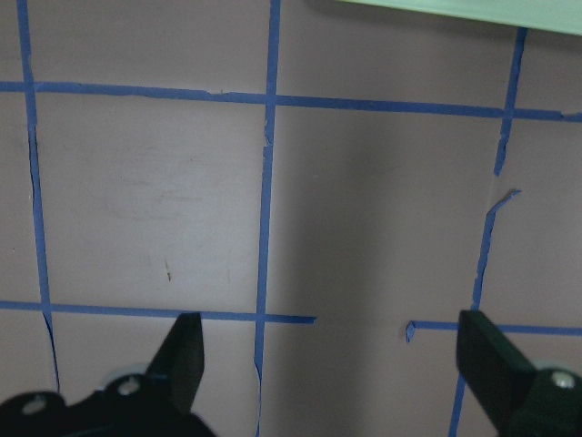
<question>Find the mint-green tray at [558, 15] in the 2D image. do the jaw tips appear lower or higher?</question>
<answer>lower</answer>
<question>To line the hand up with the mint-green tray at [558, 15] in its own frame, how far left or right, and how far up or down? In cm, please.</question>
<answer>right: 22.5, up: 17.4</answer>
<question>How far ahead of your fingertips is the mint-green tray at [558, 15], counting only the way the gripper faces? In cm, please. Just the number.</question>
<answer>28.2</answer>
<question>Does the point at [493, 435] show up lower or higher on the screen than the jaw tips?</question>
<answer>lower</answer>
